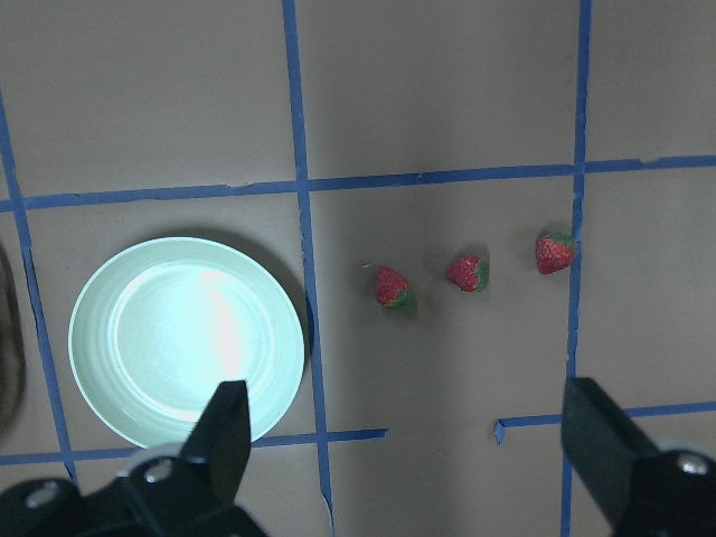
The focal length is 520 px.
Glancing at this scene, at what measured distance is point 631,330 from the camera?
19.31 inches

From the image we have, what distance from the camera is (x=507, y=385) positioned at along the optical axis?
0.496 metres

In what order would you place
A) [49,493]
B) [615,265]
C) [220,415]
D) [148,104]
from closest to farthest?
[49,493] → [220,415] → [148,104] → [615,265]

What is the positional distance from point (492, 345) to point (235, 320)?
0.775 feet

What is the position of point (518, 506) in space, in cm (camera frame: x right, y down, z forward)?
(15.2, 24.1, 52.5)

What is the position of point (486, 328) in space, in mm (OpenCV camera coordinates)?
(110, 57, 483)

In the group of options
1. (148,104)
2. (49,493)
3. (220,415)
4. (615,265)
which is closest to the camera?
(49,493)

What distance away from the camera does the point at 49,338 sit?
0.465 m

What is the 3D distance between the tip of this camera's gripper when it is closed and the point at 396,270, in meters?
0.310

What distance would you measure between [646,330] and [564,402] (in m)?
0.404

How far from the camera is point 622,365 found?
49.8cm

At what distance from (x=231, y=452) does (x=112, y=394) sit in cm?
39.6

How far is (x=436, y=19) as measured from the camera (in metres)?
0.425

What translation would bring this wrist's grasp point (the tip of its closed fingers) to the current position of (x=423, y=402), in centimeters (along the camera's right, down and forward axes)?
(4.2, 9.0, 33.6)

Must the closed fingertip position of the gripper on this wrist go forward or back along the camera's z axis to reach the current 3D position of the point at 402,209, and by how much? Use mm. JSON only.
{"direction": "forward", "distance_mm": 297}

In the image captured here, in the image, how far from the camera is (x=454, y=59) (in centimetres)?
43.2

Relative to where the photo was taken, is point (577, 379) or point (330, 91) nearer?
point (577, 379)

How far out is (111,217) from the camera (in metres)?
0.446

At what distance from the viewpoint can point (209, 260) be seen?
0.446 meters

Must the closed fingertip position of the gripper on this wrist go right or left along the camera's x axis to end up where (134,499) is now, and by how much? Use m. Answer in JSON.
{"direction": "left", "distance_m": 0.053}

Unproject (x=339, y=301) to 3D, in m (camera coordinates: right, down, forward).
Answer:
(-0.025, 0.031, 0.471)

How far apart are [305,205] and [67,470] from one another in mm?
340

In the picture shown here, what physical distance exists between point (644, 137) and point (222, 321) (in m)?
0.404

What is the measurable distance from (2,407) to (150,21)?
1.208ft

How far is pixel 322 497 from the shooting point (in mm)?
512

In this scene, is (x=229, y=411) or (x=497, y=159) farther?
(x=497, y=159)

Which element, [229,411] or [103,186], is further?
[103,186]
